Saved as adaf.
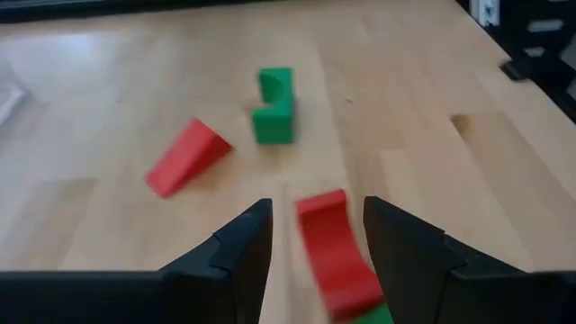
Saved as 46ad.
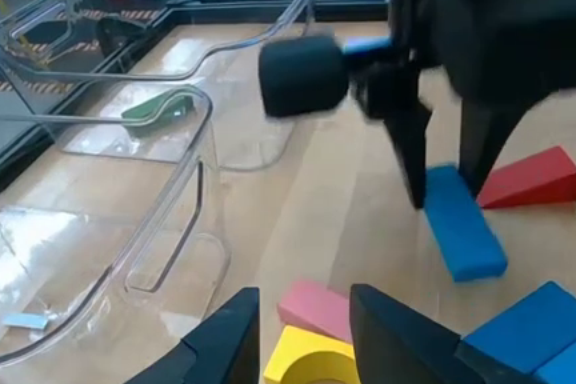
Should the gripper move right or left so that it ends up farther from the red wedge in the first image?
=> right
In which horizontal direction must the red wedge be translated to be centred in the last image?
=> left
